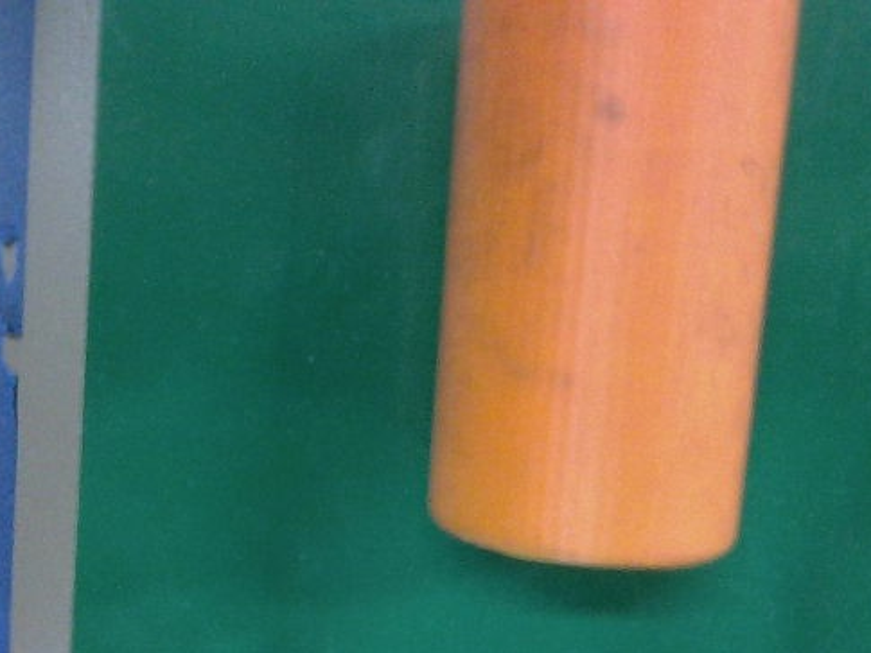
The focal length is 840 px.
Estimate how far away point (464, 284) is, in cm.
12.2
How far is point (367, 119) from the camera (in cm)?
13.0
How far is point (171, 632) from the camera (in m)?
0.138
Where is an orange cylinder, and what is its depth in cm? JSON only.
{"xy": [622, 124], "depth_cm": 11.1}
